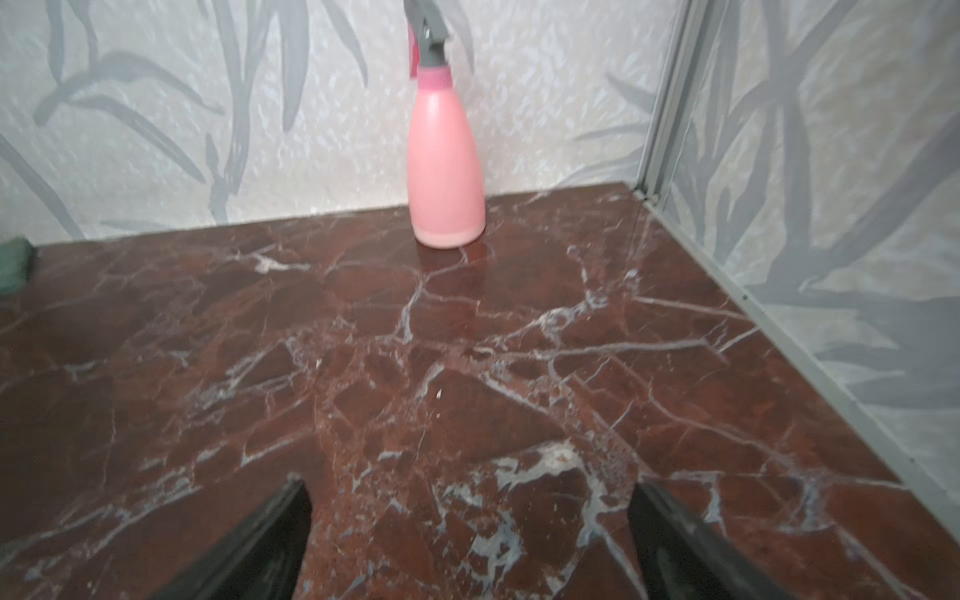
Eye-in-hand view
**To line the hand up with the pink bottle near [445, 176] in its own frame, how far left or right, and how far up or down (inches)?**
Move 1.0 inches left and 1.7 inches up.

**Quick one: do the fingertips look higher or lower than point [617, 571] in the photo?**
The fingertips are higher in the photo.

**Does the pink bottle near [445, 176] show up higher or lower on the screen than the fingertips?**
The pink bottle near [445, 176] is higher in the image.

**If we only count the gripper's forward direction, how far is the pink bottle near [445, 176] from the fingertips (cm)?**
Looks like 28.0 centimetres.

